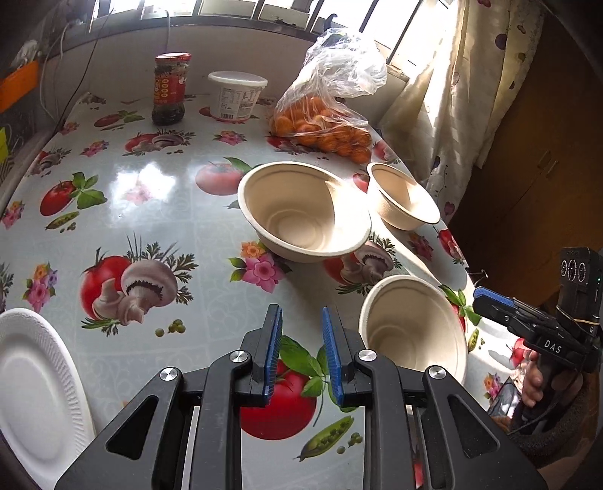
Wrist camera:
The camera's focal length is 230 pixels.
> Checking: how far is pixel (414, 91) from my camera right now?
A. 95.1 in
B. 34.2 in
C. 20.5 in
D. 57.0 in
C. 20.5 in
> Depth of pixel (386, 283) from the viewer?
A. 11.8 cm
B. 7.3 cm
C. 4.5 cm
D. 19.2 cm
D. 19.2 cm
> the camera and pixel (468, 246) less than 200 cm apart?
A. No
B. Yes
B. Yes
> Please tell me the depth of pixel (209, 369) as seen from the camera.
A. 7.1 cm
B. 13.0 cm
A. 7.1 cm
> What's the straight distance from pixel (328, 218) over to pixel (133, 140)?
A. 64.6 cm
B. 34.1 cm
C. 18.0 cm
B. 34.1 cm
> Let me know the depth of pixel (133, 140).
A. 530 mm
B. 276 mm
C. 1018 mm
B. 276 mm
